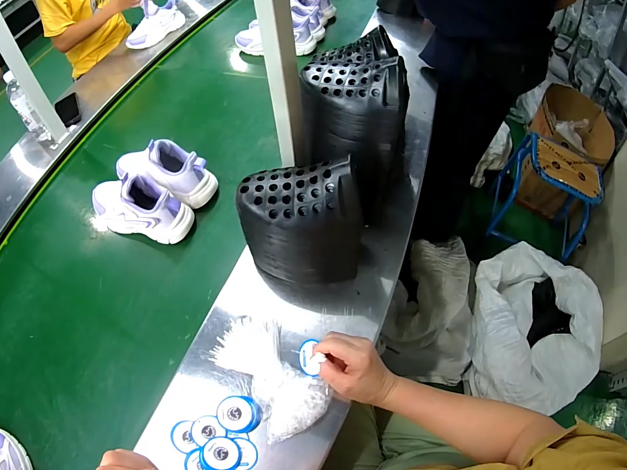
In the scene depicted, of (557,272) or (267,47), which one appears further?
(557,272)

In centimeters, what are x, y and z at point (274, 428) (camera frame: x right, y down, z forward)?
(-4.0, 24.1, 39.2)

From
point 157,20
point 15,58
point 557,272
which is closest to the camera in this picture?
point 15,58

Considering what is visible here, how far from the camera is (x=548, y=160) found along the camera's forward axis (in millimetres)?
947

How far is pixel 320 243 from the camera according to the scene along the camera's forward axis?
1.439 feet

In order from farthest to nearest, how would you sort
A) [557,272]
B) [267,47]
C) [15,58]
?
[557,272] → [15,58] → [267,47]

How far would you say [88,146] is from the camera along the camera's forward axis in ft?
2.373

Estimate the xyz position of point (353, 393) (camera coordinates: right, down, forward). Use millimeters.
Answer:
(53, 187, 389)

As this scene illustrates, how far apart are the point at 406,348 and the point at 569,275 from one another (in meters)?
0.632

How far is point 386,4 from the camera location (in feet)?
3.110

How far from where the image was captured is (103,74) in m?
0.923

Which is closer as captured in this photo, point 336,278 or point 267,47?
point 267,47

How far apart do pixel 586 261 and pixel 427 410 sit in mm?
1317

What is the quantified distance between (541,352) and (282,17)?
114.6cm

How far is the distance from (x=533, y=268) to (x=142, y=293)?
3.891 ft

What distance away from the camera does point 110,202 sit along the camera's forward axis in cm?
56.3

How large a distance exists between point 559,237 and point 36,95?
195.9cm

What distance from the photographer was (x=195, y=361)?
0.450 m

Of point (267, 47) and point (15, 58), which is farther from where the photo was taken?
point (15, 58)

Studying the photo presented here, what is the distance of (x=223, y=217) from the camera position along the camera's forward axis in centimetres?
60.2

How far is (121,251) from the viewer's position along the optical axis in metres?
0.574

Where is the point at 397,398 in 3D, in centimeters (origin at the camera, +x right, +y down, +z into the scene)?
(10.7, 19.8, 39.0)

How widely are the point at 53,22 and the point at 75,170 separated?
66.0 centimetres
